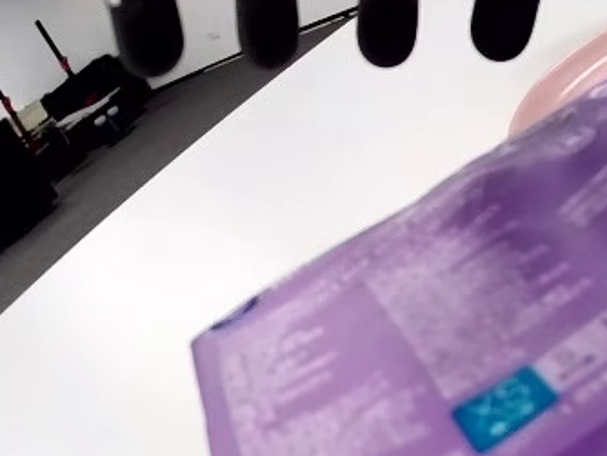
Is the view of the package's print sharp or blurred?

Blurred

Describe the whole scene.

A purple plastic package with blurry pale print and a blue patch is close to the camera, above a white table. Part of a pink rounded object shows at the right, and dark gripper fingertips hang down from the top edge. In the background at the upper left are a grey floor, a pale wall and some dark equipment.

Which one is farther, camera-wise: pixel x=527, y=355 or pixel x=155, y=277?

Pixel x=155, y=277

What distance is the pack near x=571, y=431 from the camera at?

7.7 centimetres

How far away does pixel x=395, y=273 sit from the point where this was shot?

12.7 centimetres

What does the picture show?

A wrist camera view shows a purple package in front of a white table, with part of a pink rounded object at the right.

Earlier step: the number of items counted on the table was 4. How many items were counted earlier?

4 items were counted in the earlier step.

